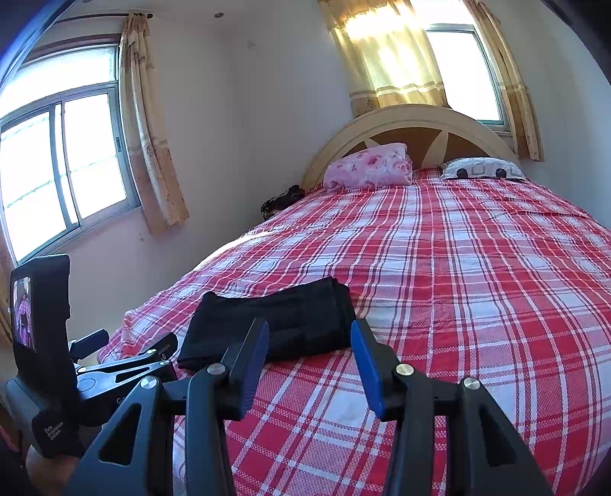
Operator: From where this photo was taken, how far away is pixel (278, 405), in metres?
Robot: 0.237 m
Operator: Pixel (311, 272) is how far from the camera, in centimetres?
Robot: 51.8 cm
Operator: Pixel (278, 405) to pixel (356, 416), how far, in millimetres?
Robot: 92 mm
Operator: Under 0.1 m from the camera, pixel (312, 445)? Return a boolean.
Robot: false
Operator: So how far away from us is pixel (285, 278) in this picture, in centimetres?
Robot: 53.3 cm
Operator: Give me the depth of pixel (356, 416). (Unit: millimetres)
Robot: 203 mm
